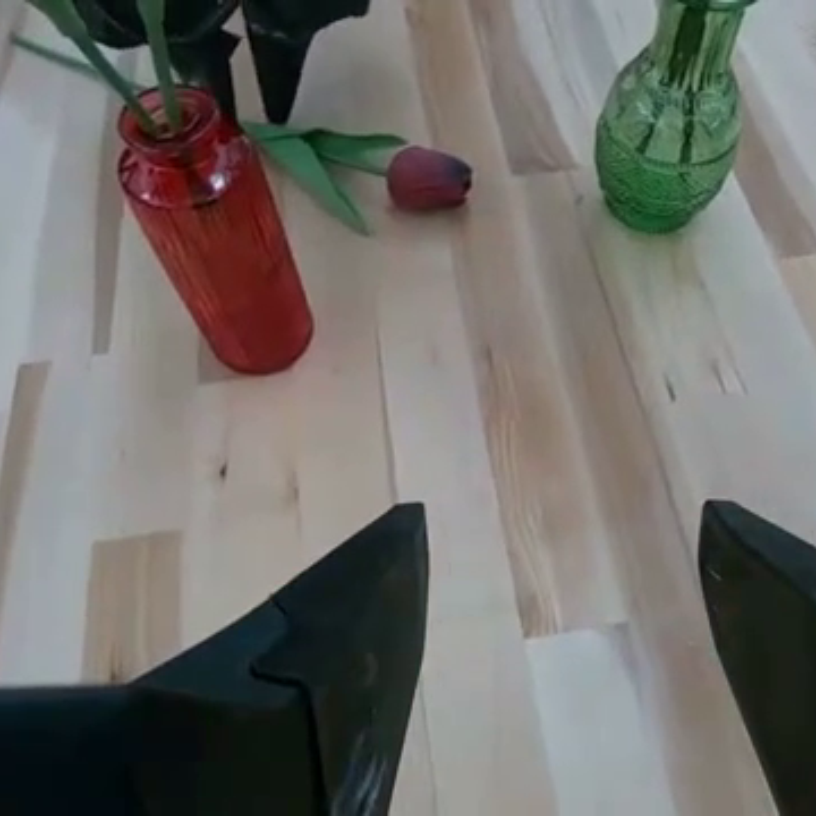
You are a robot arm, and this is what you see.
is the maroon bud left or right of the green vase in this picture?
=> left
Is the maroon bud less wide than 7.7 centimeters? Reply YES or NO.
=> YES
